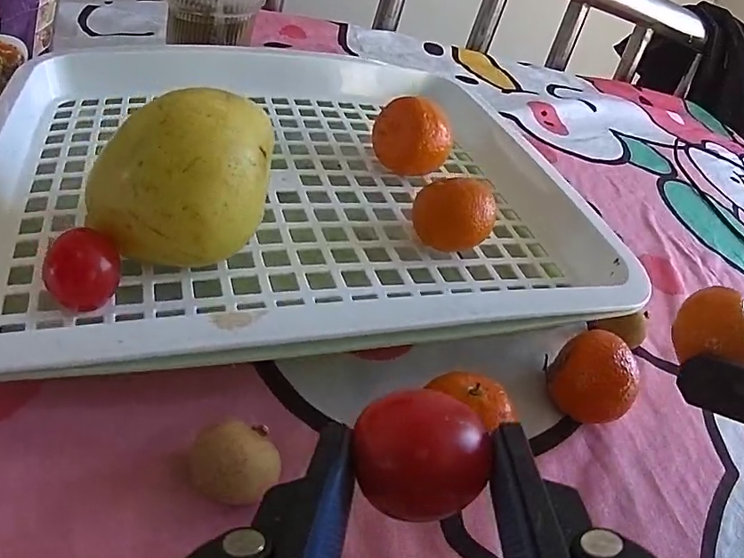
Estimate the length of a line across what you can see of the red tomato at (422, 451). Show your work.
True size ~ 3.0 cm
Edges: (422, 389), (422, 521)
Apparent size = 521 - 389 = 132 px
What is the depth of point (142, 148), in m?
0.160
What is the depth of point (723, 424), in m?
0.252
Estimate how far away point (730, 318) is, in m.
0.170
